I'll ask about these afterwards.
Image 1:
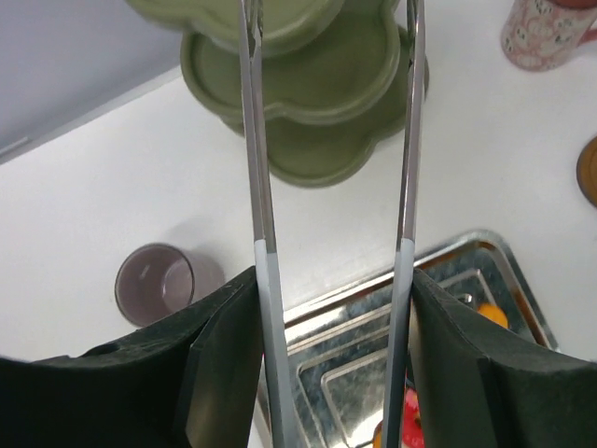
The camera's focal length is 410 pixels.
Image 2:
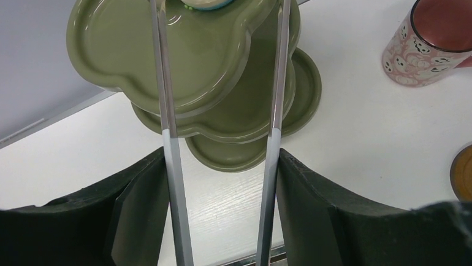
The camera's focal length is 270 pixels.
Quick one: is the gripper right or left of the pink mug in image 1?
left
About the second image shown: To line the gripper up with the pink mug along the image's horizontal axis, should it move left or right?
right
